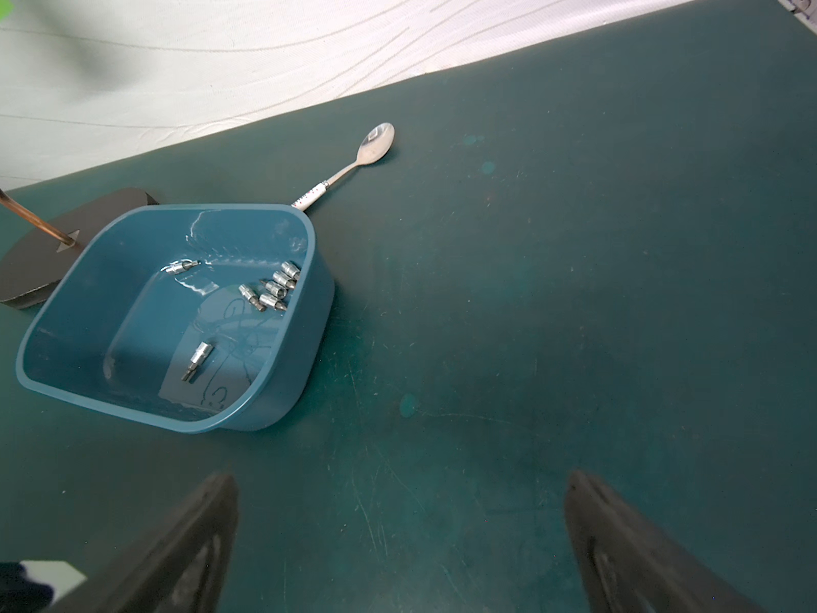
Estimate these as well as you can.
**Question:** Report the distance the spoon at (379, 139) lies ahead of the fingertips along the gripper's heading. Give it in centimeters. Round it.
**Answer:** 35

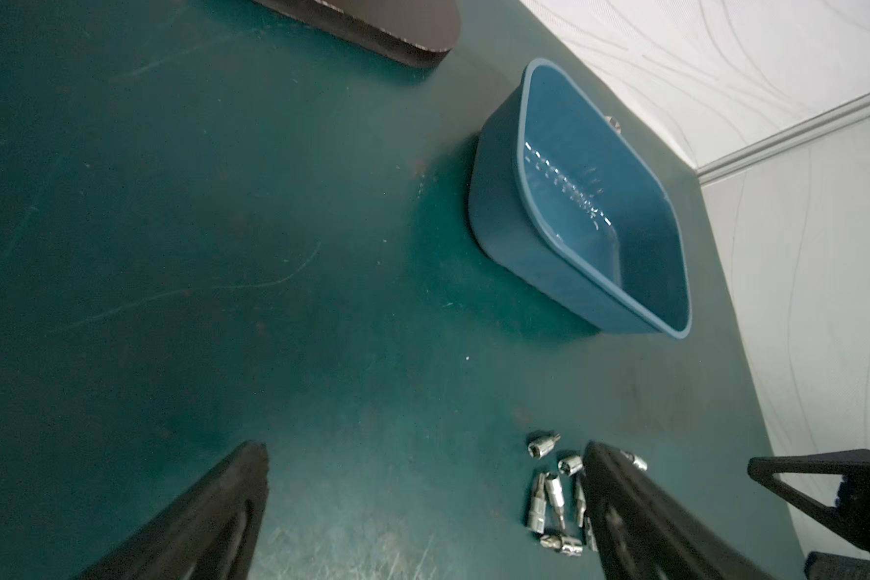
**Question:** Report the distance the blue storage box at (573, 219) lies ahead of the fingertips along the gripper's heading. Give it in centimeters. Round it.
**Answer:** 26

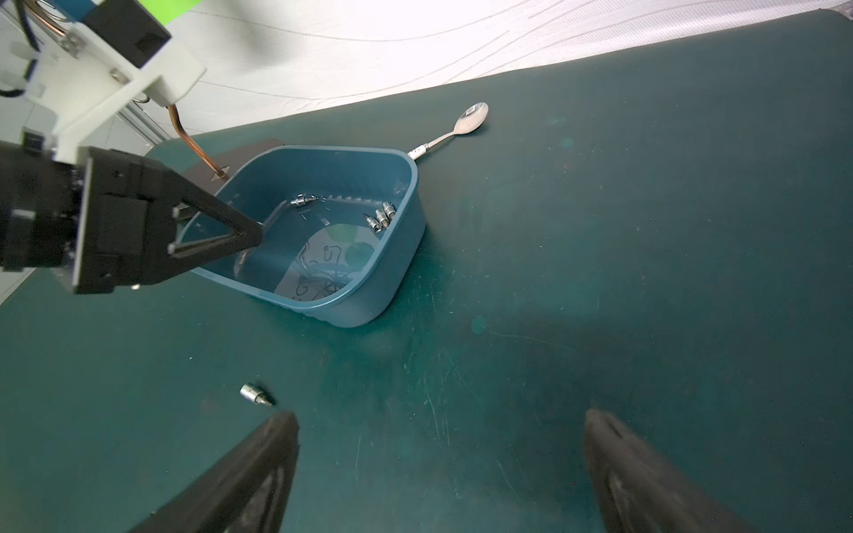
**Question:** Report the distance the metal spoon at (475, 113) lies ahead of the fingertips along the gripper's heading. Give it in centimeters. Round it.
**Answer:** 37

